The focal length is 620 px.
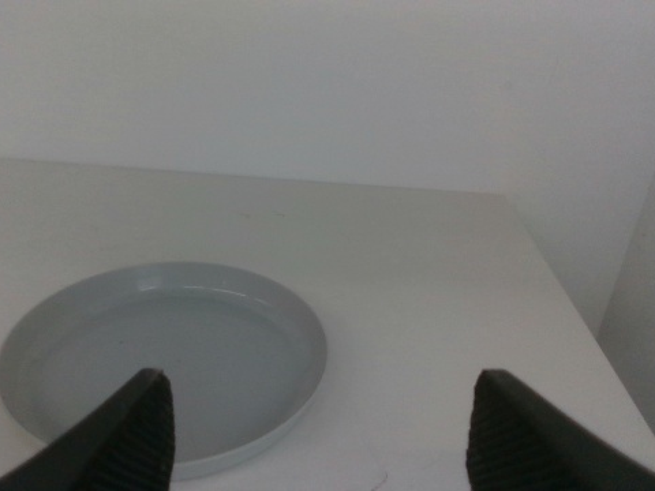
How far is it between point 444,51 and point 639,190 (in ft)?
0.85

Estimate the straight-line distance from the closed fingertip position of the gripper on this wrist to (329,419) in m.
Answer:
0.25

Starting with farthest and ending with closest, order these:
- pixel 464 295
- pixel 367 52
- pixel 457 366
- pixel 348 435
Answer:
pixel 367 52, pixel 464 295, pixel 457 366, pixel 348 435

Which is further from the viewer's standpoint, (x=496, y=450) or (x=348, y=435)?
(x=348, y=435)

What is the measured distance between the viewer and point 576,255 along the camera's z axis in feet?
2.30

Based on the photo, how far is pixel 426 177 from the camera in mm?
656

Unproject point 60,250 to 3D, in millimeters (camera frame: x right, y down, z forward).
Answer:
(-212, 4, 483)

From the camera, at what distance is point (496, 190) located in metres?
0.67

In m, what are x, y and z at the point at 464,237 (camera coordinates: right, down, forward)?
(0.125, -0.007, 0.575)

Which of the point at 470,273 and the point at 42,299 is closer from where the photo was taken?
the point at 42,299

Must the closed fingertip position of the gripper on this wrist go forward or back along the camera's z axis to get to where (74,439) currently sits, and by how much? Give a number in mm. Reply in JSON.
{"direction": "back", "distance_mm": 34}

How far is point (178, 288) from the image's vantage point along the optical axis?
441mm

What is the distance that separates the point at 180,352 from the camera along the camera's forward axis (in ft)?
1.27

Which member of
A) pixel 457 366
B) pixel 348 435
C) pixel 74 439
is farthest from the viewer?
pixel 457 366

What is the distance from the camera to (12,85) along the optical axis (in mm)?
602

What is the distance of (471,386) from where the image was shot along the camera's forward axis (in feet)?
1.30

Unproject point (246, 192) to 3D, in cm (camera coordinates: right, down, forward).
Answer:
(-8.1, -5.2, 61.0)

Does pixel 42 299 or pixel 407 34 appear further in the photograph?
pixel 407 34

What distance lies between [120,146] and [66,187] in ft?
0.26

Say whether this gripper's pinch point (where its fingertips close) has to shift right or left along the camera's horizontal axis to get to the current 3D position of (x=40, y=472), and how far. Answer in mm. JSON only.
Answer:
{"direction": "left", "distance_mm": 36}

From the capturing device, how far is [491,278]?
517 mm

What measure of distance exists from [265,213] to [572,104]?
0.32 metres

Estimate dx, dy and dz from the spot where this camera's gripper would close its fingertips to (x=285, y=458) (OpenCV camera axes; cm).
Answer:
(-2.2, 8.2, 20.9)

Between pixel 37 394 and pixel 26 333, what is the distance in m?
0.05

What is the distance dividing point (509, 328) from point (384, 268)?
109mm

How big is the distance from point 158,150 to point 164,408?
56.2 cm

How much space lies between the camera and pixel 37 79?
1.967 ft
